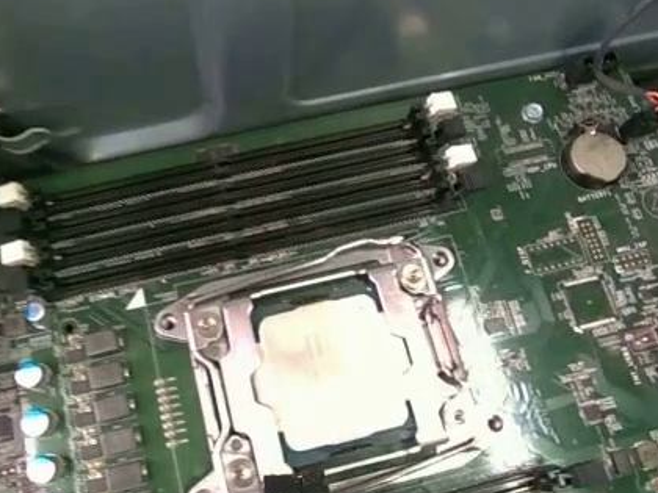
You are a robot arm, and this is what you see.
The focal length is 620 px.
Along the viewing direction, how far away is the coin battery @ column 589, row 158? approx. 23.1 centimeters
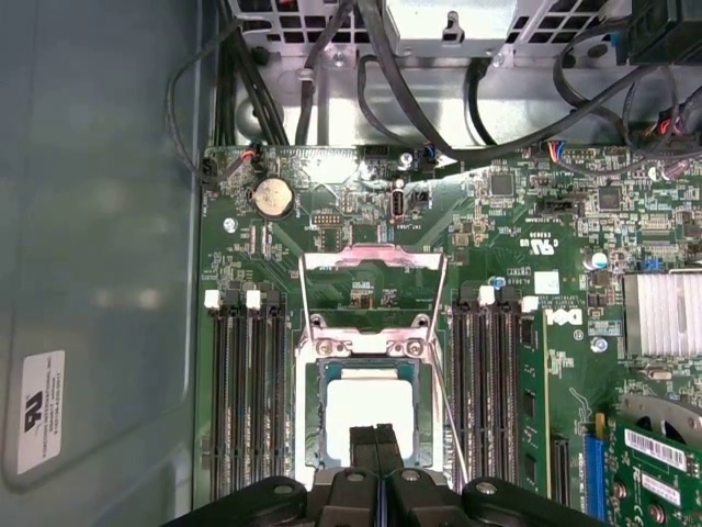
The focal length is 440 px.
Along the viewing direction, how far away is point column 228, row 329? approx. 22.6 centimeters
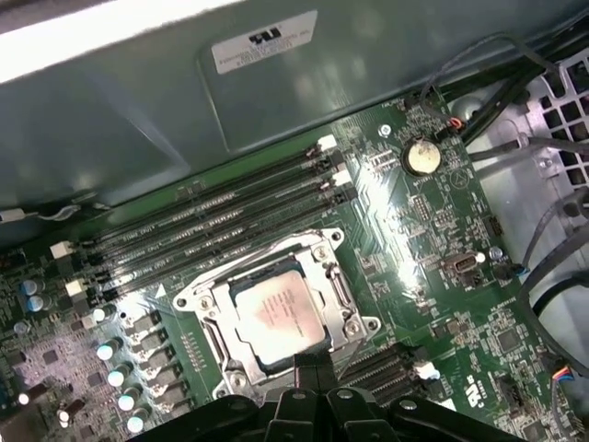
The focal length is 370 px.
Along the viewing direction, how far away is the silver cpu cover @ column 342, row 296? approx. 20.5 centimeters
